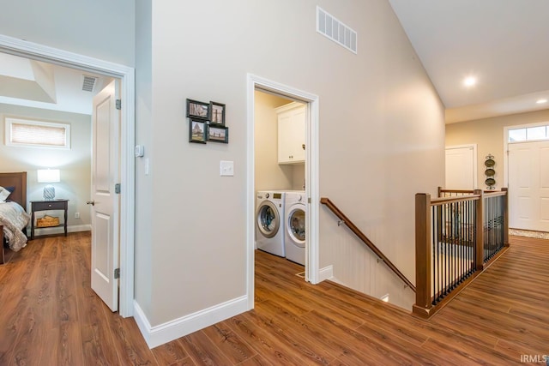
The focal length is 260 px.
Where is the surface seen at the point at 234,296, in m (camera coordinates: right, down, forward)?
(-0.32, 0.92, 2.14)

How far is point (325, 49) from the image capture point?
2.90 metres

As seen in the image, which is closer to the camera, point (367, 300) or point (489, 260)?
point (367, 300)

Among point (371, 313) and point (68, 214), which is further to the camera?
point (68, 214)

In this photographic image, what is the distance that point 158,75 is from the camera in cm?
176

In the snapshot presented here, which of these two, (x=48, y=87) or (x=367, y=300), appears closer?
(x=367, y=300)

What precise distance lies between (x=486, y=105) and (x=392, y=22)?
10.4 ft

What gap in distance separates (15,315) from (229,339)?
1877 millimetres

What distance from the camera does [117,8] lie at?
80.8 inches

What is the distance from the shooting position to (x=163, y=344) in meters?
1.77

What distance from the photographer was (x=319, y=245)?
280 centimetres

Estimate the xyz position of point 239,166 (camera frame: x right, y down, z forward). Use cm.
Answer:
(-29, -13, 217)

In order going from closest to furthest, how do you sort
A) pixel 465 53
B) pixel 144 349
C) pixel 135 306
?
pixel 144 349
pixel 135 306
pixel 465 53

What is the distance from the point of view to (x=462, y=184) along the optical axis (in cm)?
682

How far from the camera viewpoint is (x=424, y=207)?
2170 millimetres

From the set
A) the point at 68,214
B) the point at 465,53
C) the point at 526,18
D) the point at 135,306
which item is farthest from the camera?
the point at 68,214

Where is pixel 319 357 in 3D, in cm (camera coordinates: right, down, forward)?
(28, 108, 163)

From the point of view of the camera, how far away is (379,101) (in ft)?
12.1

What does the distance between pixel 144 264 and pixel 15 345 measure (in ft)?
3.19

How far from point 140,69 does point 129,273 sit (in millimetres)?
1598

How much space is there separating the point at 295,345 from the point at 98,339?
54.2 inches

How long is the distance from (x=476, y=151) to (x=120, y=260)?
7.83 meters

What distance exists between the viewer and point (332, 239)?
296 centimetres
